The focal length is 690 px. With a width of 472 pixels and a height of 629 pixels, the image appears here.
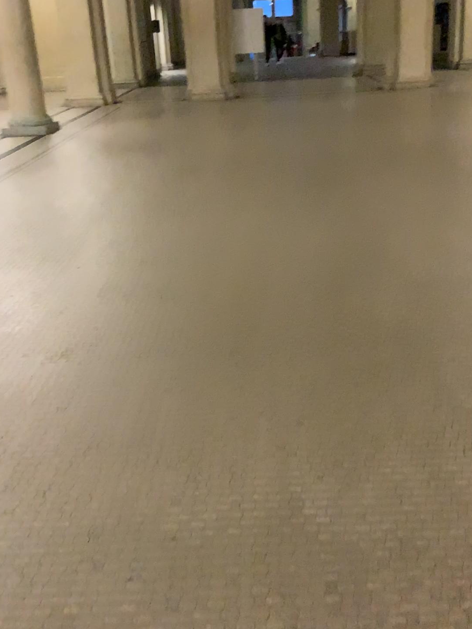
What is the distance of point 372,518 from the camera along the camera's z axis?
86.9 inches

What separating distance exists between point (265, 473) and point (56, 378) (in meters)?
1.24

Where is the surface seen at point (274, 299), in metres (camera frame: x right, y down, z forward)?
(0.22, -0.08, 3.94)

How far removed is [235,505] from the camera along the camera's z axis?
2306mm

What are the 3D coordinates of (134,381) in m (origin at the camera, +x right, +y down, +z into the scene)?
(-0.45, 0.30, 3.15)

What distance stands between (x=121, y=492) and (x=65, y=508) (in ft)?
0.61

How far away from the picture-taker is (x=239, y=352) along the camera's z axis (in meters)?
3.36

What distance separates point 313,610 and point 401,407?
1.09 metres

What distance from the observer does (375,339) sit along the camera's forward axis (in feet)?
11.2

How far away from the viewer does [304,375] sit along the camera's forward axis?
10.2ft

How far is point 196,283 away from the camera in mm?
4238

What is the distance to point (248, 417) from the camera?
9.19 ft

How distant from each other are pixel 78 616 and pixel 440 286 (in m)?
2.79

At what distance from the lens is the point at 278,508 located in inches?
89.8

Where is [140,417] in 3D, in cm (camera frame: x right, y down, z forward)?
(-38, 42, 286)

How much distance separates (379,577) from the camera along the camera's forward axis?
1.98m
